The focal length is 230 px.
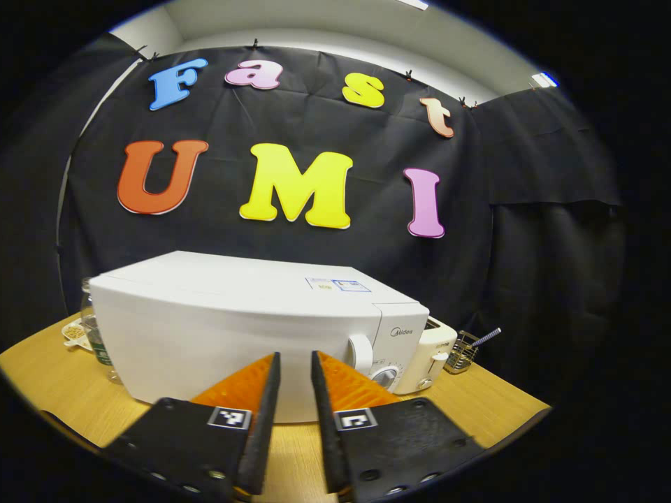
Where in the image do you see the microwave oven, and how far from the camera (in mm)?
(248,328), 168 mm

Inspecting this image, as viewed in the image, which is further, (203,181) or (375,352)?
(203,181)

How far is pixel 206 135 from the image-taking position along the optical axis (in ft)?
1.73

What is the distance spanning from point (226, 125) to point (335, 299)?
2.291ft

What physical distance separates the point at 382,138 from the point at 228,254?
70.2 cm

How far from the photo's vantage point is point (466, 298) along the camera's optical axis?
0.80 meters

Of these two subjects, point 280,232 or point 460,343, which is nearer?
point 460,343

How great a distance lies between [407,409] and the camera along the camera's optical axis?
0.214 feet

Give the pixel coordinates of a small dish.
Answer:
(75, 332)

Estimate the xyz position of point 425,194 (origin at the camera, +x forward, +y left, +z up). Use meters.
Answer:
(0.734, -0.327, 0.228)

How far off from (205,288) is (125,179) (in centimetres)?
62.4

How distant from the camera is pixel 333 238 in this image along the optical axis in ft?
2.17

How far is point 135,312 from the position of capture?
135 millimetres

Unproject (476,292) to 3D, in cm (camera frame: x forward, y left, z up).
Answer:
(81.5, -61.7, -19.2)

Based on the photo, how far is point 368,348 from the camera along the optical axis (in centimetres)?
19.4

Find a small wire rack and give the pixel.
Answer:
(463, 349)

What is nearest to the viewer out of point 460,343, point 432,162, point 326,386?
point 326,386

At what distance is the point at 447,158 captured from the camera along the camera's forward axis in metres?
0.77

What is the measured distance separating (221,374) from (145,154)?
0.73 m

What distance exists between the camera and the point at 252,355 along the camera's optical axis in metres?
0.17
